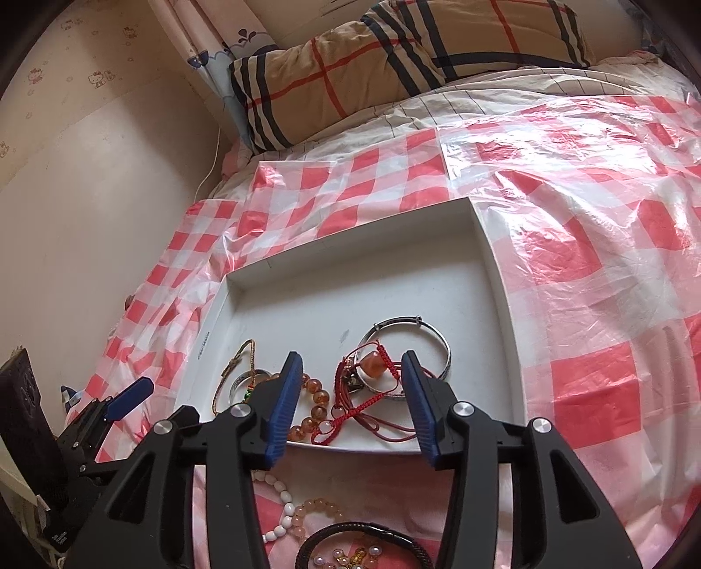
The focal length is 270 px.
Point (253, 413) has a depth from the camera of 76mm.
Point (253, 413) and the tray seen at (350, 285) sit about 181mm from each other.
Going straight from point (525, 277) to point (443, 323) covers 71mm.
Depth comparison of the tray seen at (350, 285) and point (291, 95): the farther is point (291, 95).
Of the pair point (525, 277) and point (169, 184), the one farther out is point (169, 184).
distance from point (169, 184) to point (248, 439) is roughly 1042mm
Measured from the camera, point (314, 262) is 277mm away.
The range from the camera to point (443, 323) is 182mm.
